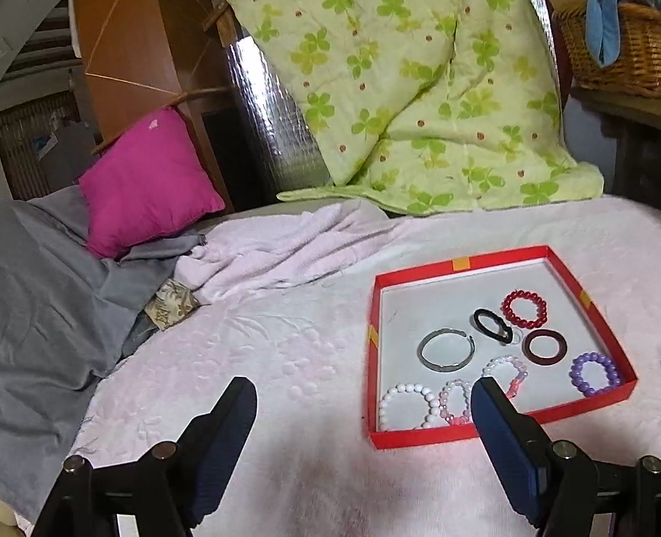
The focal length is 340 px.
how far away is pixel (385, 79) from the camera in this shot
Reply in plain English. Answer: From the viewpoint of this photo, pixel (385, 79) is 799 millimetres away.
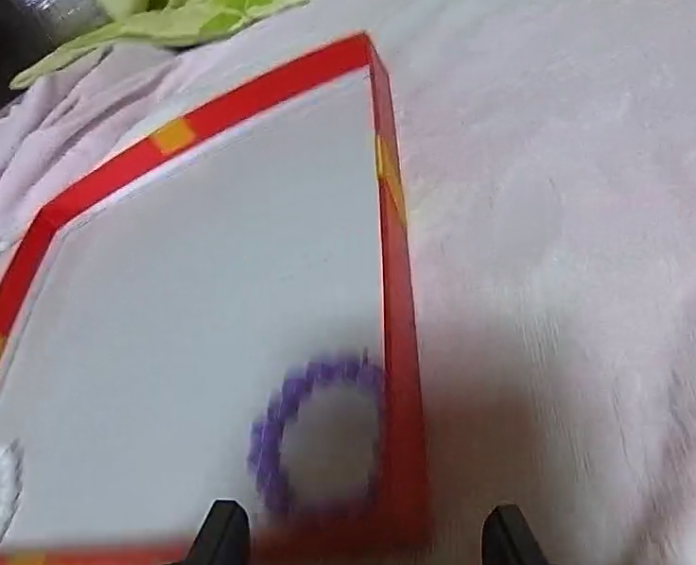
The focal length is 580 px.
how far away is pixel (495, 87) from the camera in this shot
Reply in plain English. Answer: From the viewpoint of this photo, pixel (495, 87) is 272 millimetres away.
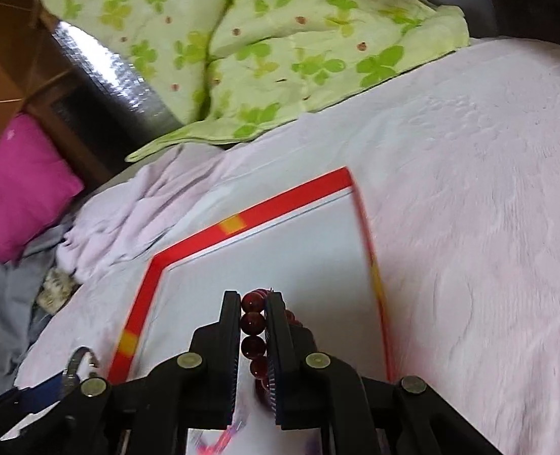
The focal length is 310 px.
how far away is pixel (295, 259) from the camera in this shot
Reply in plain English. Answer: From the viewpoint of this photo, pixel (295, 259) is 274 millimetres away.
